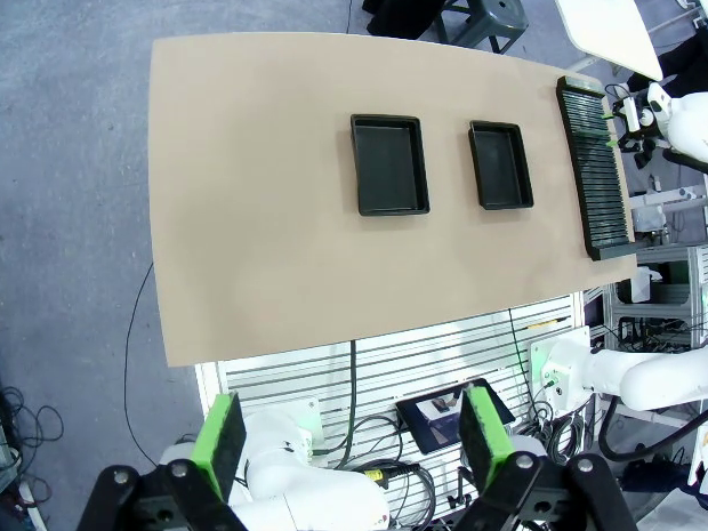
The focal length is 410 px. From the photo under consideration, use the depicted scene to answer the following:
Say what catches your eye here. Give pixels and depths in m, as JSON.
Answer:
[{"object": "rack", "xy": [597, 165], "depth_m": 0.928}]

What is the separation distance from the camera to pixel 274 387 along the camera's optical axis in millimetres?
806

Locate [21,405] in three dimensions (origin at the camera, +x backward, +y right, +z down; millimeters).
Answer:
(-1202, -1354, 563)

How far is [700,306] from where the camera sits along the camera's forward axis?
4.529ft

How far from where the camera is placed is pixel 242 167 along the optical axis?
675 mm

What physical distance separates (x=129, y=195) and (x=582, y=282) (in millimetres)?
1532

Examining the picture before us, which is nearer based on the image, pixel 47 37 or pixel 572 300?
pixel 572 300

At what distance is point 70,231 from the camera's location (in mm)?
1309

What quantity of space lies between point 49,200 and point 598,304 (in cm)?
285.7

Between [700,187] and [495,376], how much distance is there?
4.516ft

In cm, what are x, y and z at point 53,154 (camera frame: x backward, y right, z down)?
(-128.2, -119.3, -44.6)

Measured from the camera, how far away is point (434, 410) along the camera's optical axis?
0.88m

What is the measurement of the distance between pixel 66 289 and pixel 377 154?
1.30 meters

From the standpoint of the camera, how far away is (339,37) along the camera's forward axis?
0.74 meters

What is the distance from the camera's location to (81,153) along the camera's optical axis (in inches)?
52.09

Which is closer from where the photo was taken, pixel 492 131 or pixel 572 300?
pixel 492 131

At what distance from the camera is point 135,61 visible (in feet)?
4.55

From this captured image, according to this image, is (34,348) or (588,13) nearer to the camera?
(588,13)
